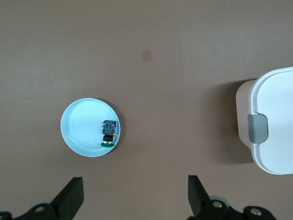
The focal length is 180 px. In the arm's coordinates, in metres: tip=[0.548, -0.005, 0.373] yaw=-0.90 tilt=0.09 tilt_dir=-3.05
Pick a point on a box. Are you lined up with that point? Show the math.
Box: at (275, 119)
Spot straight below the gripper: (150, 111)
Gap right in the image ≈ 0.272 m
Gap up in the image ≈ 0.005 m, after correcting for the viewing angle (in raw pixels, the point is below the landing spot)
Image right, in the arm's axes = (cos(yaw), sin(yaw)) = (cos(-0.90), sin(-0.90)) = (0.622, -0.783)
Image up, in the arm's axes = (-sin(yaw), cos(yaw)) = (0.783, 0.622)
Move = gap right × image right + gap up × image up = 0.272 × (0.622, -0.783) + 0.005 × (0.783, 0.622) = (0.173, -0.210) m
Target = tip + move = (0.548, -0.005) + (0.173, -0.210) = (0.721, -0.215) m
Length of the move = √(0.173² + (-0.210)²) = 0.272 m
Lined up (within 0.02 m)? 0.272 ≥ 0.02, so no
